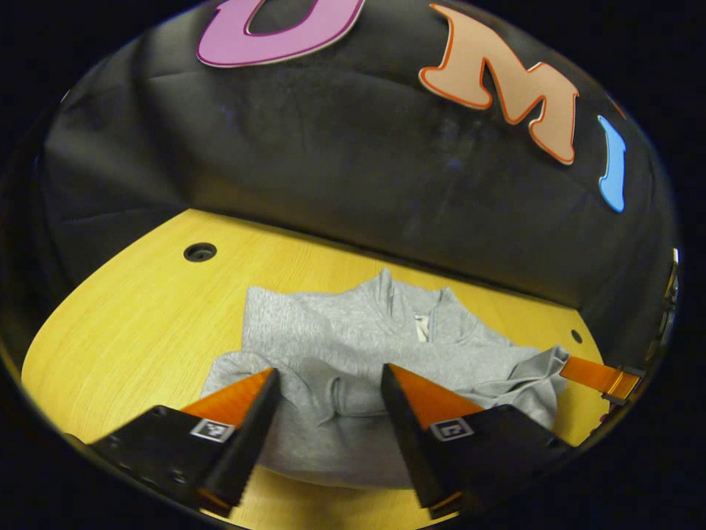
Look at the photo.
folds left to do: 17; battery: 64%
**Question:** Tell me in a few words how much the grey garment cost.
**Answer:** Can't tell from the photo.

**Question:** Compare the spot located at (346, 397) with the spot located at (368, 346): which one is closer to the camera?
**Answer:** The spot located at (346, 397)

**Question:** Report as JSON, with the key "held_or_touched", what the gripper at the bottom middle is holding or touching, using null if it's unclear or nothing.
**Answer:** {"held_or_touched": null}

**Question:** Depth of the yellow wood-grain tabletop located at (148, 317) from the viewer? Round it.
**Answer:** 0.18 m

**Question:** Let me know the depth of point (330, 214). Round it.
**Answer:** 0.36 m

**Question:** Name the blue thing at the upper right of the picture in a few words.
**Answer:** A blue letter I.

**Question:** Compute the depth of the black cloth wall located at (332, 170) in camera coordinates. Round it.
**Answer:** 0.31 m

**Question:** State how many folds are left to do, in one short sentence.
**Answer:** There are 17 folds left to do.

